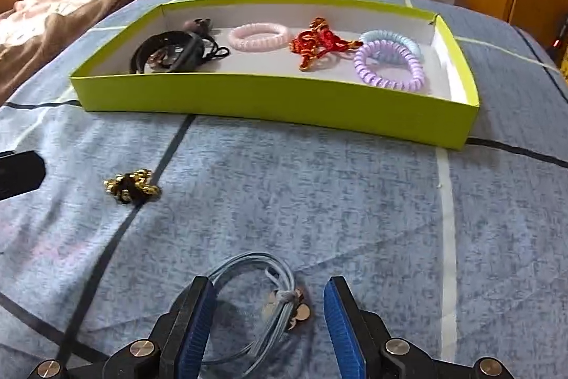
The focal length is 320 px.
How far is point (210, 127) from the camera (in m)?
0.190
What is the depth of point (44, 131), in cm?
21.5
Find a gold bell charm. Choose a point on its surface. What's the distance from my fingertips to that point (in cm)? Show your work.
Where the fingertips would meet: pixel (269, 294), depth ≈ 12.9 cm
Gold bell charm: pixel (130, 188), depth ≈ 15.7 cm
Forward = object depth - fingertip depth = 15.7 - 12.9 = 2.8 cm
Right of the fingertips ≈ -7.2 cm
Down from the fingertips ≈ -4.6 cm
Distance = √(forward² + right² + down²) = √(2.8² + (-7.2)² + (-4.6)²) = 9.0 cm
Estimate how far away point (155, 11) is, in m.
0.276
